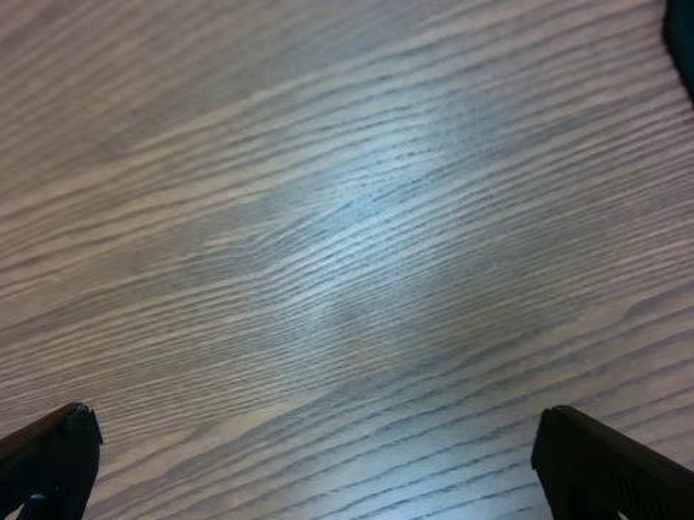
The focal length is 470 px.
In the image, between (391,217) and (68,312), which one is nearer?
(391,217)

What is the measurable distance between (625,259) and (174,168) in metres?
0.235

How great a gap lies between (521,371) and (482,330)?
0.027 metres

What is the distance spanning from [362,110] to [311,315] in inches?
4.34

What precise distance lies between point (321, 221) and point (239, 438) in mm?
127

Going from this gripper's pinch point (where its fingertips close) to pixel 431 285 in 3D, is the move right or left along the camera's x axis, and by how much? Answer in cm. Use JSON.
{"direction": "right", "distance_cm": 4.9}

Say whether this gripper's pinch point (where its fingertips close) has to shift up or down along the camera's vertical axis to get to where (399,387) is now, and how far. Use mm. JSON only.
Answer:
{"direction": "down", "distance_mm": 31}

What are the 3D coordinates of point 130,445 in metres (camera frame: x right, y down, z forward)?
(-0.125, 0.107, 0.263)

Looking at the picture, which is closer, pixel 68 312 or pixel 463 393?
pixel 463 393

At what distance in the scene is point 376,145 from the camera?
24.3 cm

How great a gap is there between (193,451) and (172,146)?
172 millimetres

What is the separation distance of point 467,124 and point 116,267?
208mm

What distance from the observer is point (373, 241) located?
9.59 inches

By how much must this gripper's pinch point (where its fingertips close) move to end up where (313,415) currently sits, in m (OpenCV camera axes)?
(-0.012, 0.048, 0.154)

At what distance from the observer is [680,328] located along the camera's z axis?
22.6 centimetres

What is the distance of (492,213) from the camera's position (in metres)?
0.236

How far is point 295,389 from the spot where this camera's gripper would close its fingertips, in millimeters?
160

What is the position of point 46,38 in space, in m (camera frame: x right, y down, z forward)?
(-0.180, -0.133, 0.267)

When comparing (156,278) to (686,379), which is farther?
(156,278)

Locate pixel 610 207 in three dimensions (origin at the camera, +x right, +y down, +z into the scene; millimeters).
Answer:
(125, -25, 229)

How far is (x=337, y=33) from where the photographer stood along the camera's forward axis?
24.5 cm

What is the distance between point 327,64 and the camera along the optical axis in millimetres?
246

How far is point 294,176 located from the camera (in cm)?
24.9

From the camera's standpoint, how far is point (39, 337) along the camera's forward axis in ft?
0.885

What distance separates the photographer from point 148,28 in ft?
0.849
